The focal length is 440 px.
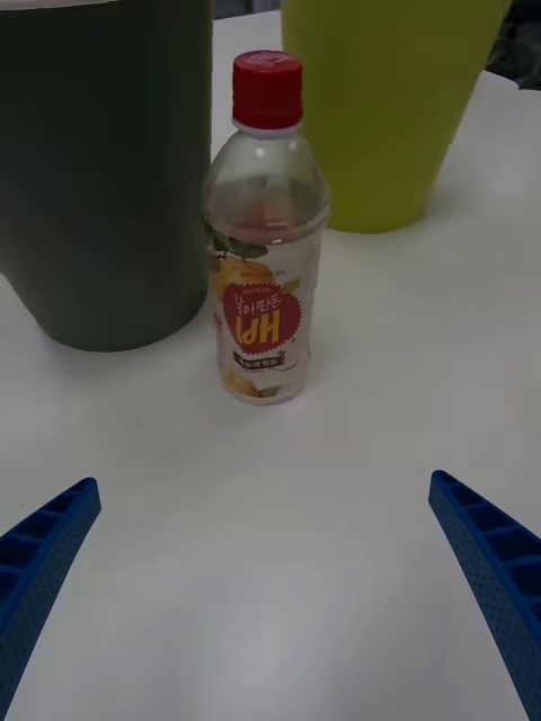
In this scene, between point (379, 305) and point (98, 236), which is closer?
point (98, 236)

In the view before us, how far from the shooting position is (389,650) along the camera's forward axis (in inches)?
8.67

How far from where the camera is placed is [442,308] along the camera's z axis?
1.254 feet

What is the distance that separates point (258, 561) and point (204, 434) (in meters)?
0.092

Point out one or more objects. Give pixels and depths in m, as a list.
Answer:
- red cap [267, 91]: 0.183 m

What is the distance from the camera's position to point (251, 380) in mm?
301

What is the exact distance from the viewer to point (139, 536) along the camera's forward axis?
0.848 feet

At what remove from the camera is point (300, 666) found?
21.6 cm

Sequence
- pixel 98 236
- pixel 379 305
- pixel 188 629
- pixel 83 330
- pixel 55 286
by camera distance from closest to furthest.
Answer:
1. pixel 188 629
2. pixel 98 236
3. pixel 55 286
4. pixel 83 330
5. pixel 379 305

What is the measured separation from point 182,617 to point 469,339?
0.288m

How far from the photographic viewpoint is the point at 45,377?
0.336 meters

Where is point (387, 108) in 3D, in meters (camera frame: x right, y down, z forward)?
(0.096, -0.207, 0.357)

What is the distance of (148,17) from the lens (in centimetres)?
19.1

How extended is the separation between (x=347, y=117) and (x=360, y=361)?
206 mm

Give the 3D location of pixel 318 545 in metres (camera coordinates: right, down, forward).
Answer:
(0.028, 0.105, 0.254)

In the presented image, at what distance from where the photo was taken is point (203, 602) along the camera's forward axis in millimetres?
235

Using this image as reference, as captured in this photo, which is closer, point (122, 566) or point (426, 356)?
point (122, 566)

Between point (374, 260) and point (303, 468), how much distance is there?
23.2cm
